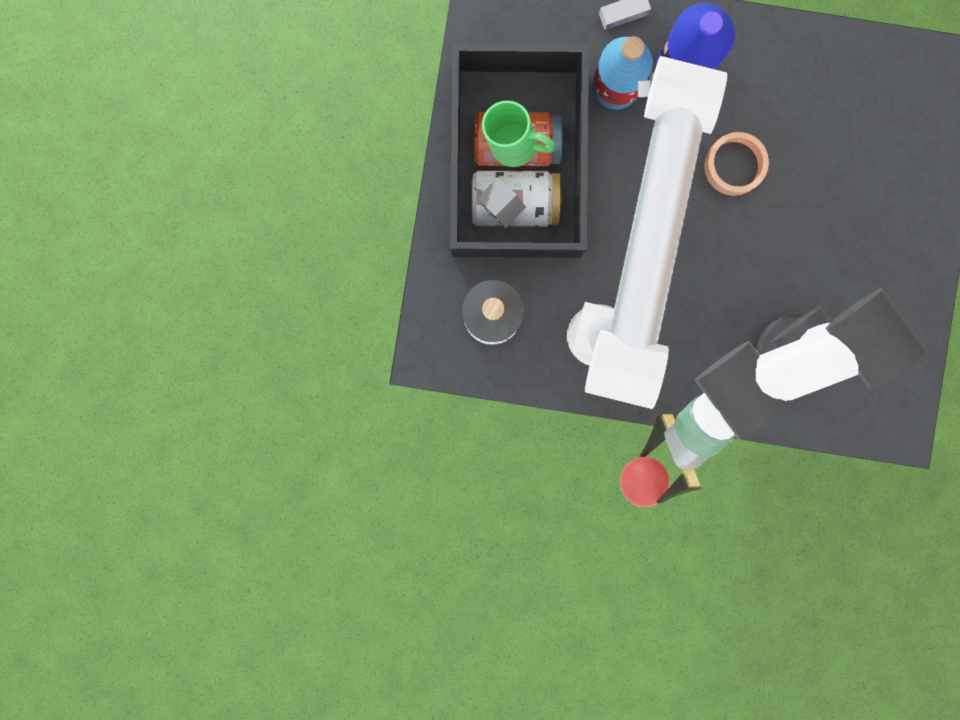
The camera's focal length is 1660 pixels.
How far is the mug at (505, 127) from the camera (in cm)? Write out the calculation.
Actual size ≈ 10.0 cm
Edge pixels: (489, 108), (531, 158)
Apparent size = √((531 - 489)² + (158 - 108)²) = 65 px
Depth = focal length × actual size / apparent size = 1660 × 10.0 / 65 = 255.4 cm
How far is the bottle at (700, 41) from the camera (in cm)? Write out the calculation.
Actual size ≈ 8.5 cm
Edge pixels: (673, 27), (726, 55)
Apparent size = √((726 - 673)² + (55 - 27)²) = 60 px
Depth = focal length × actual size / apparent size = 1660 × 8.5 / 60 = 235.2 cm
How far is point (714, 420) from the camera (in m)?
2.17
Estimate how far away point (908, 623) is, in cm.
327.7
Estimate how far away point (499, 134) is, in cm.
250.8
